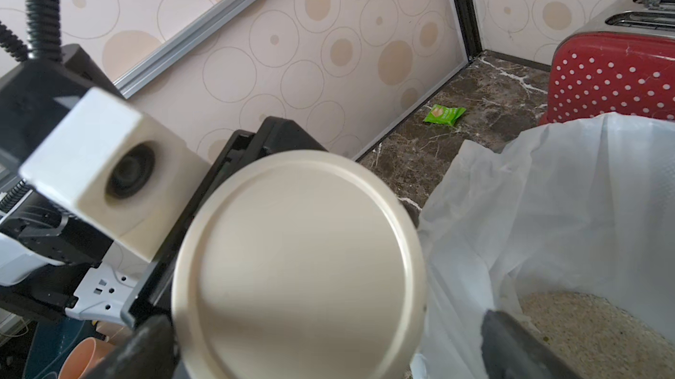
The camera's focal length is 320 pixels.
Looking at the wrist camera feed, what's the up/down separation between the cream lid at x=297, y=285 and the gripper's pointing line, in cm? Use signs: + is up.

0.8

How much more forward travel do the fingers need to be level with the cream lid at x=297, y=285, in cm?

0.9

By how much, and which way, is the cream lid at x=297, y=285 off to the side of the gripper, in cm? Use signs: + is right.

-1.0

